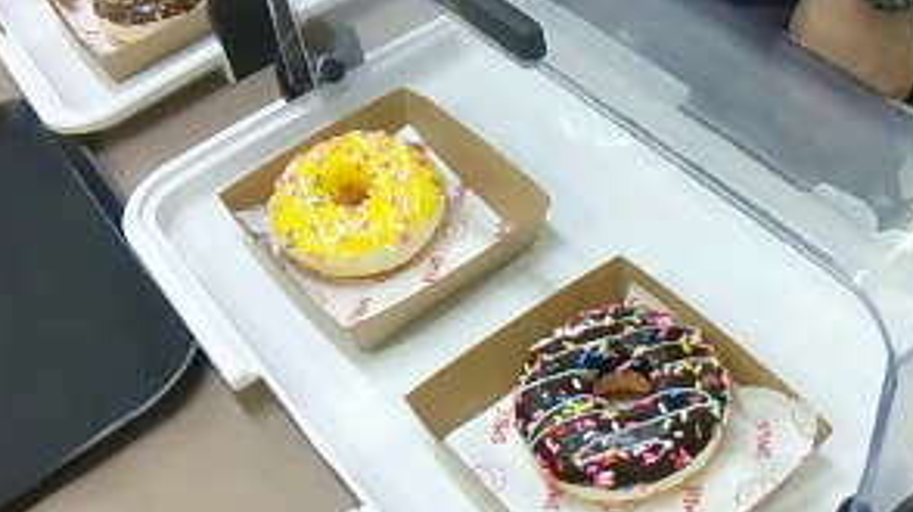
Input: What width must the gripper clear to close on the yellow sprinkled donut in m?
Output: 0.091 m
